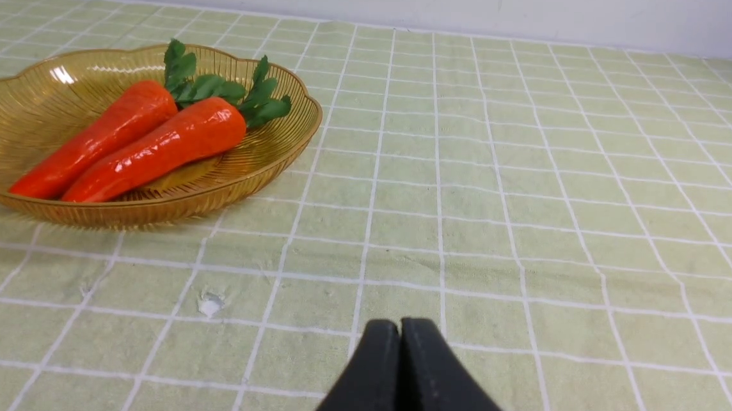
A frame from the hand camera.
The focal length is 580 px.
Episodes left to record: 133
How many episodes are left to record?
There are 133 episodes left to record.
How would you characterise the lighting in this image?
The scene is brightly and fairly evenly lit, with small reflections on the shiny objects.
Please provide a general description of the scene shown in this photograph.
A shiny amber dish with a scalloped rim rests at the left of a pale green surface marked with a grid of white lines. The dish holds two red-orange, carrot-shaped items with green leaves at their ends. The dark tips of a gripper are visible at the bottom edge, and the rest of the surface is largely empty.
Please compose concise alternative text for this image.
Two red-orange, carrot-shaped items with green leaves lie in an amber dish on a pale green surface with white grid lines.
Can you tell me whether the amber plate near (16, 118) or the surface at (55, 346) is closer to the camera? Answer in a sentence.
Pretty sure it's the surface at (55, 346).
